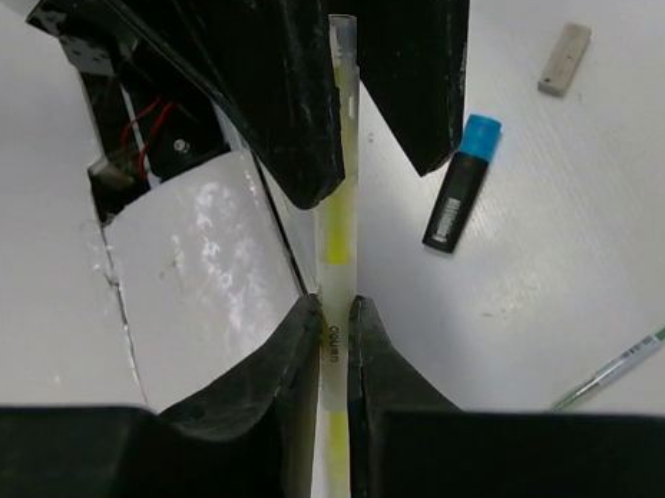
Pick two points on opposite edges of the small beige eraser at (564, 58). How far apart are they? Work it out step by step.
Real size ≈ 5.9 cm
Edge pixels: (549, 93), (580, 24)
Size in pixels = √((580 - 549)² + (93 - 24)²) = 76 px
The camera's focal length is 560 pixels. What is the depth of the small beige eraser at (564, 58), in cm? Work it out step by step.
Distance from the camera = focal length · real size / size in pixels = 560 · 5.9 / 76 = 43.5 cm
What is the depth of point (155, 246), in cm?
46.3
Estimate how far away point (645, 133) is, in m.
0.401
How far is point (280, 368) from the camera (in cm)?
9.3
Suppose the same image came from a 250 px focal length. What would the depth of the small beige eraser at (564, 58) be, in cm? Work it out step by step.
Distance from the camera = focal length · real size / size in pixels = 250 · 5.9 / 76 = 19.4 cm
